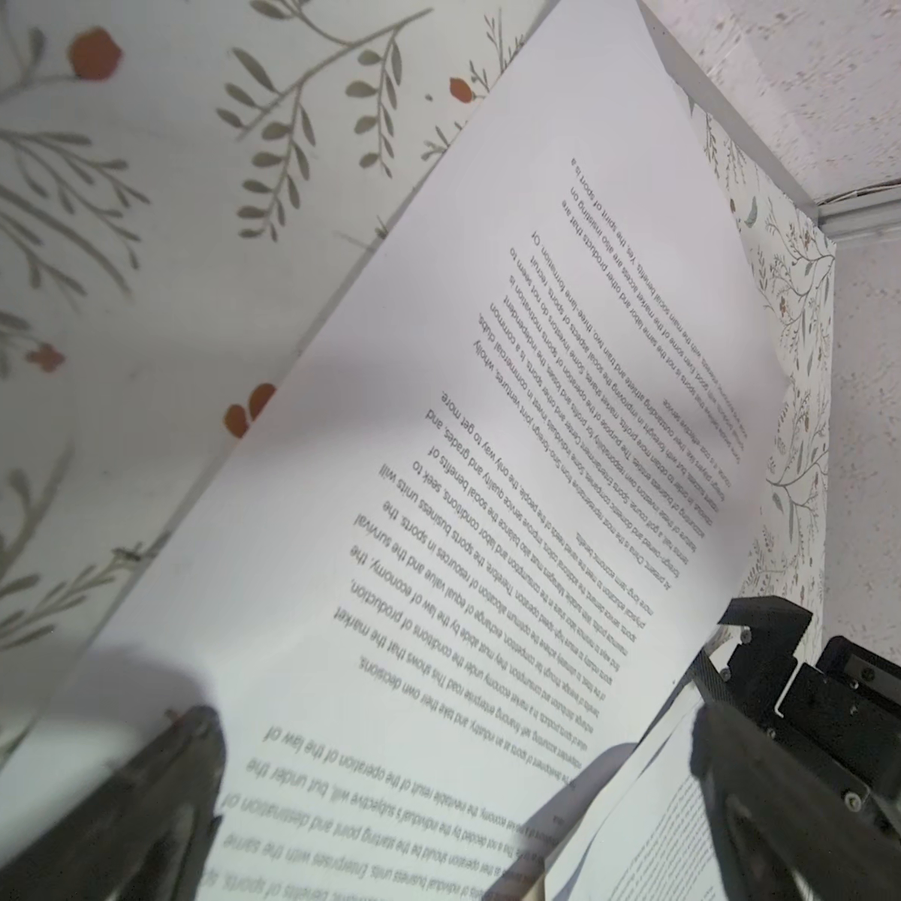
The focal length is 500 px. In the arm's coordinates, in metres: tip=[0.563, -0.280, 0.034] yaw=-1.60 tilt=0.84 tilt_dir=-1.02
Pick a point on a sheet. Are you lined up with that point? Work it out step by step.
Sheet: at (435, 592)
Going straight down, the gripper lands at: (351, 664)
Error right in the image ≈ 0.027 m
Error up in the image ≈ 0.010 m
Image right, in the arm's axes = (cos(yaw), sin(yaw)) = (cos(-1.60), sin(-1.60)) = (-0.029, -1.000)
Image up, in the arm's axes = (-sin(yaw), cos(yaw)) = (1.000, -0.029)
Move = error right × image right + error up × image up = 0.027 × (-0.029, -1.000) + 0.010 × (1.000, -0.029) = (0.009, -0.027) m
Goal = tip + move = (0.563, -0.280) + (0.009, -0.027) = (0.572, -0.307) m
Length of the move = √(0.009² + (-0.027)²) = 0.028 m
Lined up (within 0.02 m)? 0.028 ≥ 0.02, so no
